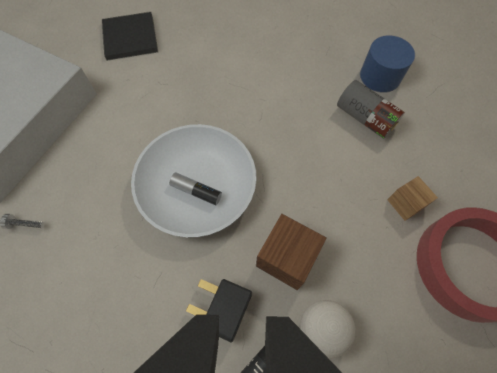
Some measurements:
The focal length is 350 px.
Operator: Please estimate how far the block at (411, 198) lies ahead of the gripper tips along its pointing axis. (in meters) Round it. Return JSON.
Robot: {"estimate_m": 0.22}
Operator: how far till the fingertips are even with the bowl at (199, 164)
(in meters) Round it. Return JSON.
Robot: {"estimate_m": 0.26}
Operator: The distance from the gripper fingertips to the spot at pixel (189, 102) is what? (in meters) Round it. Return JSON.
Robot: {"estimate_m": 0.33}
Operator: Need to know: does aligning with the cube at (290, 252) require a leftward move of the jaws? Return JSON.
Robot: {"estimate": false}
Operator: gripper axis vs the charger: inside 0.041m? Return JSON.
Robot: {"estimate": false}
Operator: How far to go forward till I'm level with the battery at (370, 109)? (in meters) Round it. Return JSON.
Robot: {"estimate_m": 0.27}
